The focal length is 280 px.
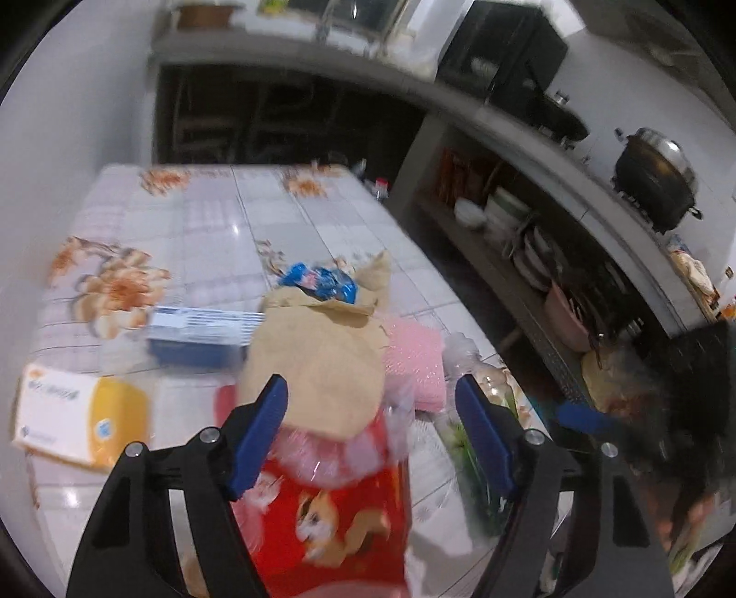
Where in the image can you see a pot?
[658,175]

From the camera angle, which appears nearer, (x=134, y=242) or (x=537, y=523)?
(x=537, y=523)

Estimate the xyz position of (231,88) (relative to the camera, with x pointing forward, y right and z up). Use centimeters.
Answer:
(84.3, -59.8, 97.5)

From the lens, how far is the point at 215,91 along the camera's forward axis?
0.833 metres

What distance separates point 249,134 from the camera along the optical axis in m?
0.993

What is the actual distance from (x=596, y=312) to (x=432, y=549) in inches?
36.46

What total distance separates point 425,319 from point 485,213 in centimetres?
76.0

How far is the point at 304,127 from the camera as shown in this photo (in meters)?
1.063

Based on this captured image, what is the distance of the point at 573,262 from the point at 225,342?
1.057 meters

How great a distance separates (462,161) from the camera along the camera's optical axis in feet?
3.013

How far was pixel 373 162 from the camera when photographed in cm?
134.9

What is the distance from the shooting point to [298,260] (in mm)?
349

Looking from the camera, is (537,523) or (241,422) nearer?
(537,523)

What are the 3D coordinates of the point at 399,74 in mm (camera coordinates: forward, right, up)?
(757, 116, 857)

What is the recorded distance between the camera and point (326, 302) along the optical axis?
9.17 inches

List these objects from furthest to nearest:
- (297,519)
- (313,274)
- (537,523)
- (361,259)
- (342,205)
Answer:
(342,205) > (361,259) > (313,274) > (297,519) > (537,523)

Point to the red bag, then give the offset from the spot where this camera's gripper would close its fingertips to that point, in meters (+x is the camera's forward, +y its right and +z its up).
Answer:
(331, 529), offset (-0.003, -0.021, -0.093)

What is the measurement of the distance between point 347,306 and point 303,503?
0.156m

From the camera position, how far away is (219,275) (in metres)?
0.288
